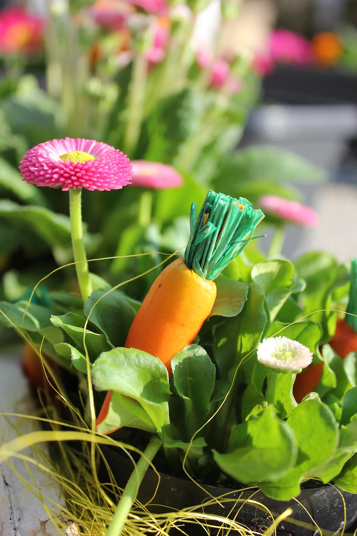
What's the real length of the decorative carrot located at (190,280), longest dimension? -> ~3.2 inches
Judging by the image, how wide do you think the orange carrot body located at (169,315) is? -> ~0.8 inches
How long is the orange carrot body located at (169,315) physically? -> ~2.2 inches
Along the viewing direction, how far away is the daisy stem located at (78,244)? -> ~9.4 inches
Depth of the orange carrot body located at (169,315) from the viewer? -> ~8.9 inches
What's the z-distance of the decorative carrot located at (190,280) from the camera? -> ~8.8 inches
